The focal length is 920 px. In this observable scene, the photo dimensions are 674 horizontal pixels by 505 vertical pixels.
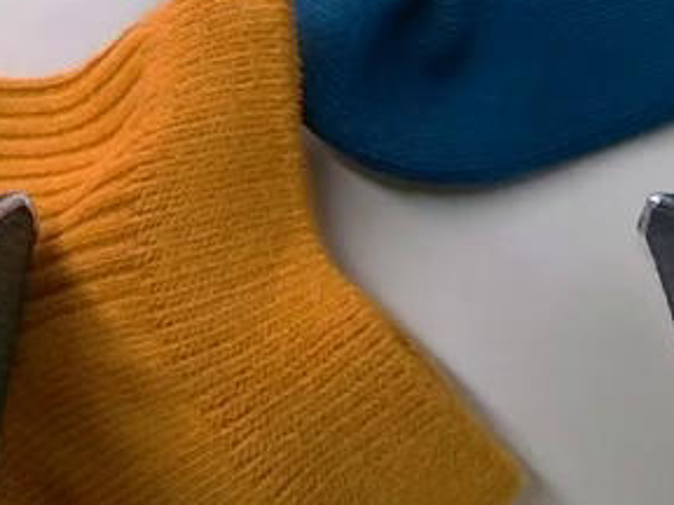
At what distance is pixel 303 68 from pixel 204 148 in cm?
1.7

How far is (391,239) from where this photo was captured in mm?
110

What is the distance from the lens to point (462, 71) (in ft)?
0.372

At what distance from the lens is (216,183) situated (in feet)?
0.336

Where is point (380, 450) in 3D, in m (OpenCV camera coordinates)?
(0.004, 0.021, 0.100)

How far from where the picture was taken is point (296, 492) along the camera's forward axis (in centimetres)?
9.7

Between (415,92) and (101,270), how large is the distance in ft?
0.142

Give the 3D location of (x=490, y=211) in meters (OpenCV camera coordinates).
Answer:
(0.018, -0.005, 0.112)

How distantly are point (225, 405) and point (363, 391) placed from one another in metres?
0.015

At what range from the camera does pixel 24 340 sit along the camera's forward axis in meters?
0.099

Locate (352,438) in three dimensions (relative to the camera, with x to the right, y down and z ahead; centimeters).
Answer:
(0.1, 1.9, 10.0)

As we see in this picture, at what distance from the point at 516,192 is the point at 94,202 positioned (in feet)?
0.164

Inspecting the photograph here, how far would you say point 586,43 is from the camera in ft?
0.380

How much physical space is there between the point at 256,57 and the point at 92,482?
0.163 ft

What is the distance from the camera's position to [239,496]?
3.78 inches

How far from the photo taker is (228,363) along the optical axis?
0.099m

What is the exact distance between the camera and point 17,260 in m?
0.092

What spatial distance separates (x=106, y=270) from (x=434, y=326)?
1.46 inches
